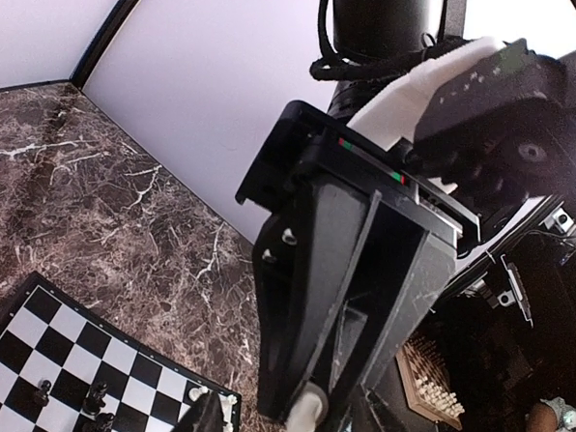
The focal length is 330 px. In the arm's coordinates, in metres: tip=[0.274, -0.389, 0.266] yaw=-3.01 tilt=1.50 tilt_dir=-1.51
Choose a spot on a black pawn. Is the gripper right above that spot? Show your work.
Black pawn: pixel (40, 395)
Going straight down, the gripper lands at: (287, 406)
Offset right in the picture ≈ -0.069 m
Offset up in the picture ≈ 0.051 m
Picture right, in the arm's axes = (cos(yaw), sin(yaw)) = (cos(-3.01), sin(-3.01)) = (-0.991, -0.131)
Picture up, in the arm's axes = (-sin(yaw), cos(yaw)) = (0.131, -0.991)
Move = offset right × picture right + offset up × picture up = -0.069 × (-0.991, -0.131) + 0.051 × (0.131, -0.991) = (0.075, -0.042) m
Goal = tip + move = (0.274, -0.389) + (0.075, -0.042) = (0.349, -0.431) m
Distance to move = √(0.075² + (-0.042)²) = 0.086 m
Lined up (within 0.02 m)? 0.086 ≥ 0.02, so no
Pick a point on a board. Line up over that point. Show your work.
Board: pixel (43, 337)
Going straight down, the gripper lands at: (287, 406)
Offset right in the picture ≈ -0.091 m
Offset up in the picture ≈ 0.110 m
Picture right, in the arm's axes = (cos(yaw), sin(yaw)) = (cos(-3.01), sin(-3.01)) = (-0.991, -0.131)
Picture up, in the arm's axes = (-sin(yaw), cos(yaw)) = (0.131, -0.991)
Move = offset right × picture right + offset up × picture up = -0.091 × (-0.991, -0.131) + 0.110 × (0.131, -0.991) = (0.105, -0.097) m
Goal = tip + move = (0.274, -0.389) + (0.105, -0.097) = (0.379, -0.486) m
Distance to move = √(0.105² + (-0.097)²) = 0.143 m
Lined up before the move (within 0.02 m)? 0.143 ≥ 0.02, so no
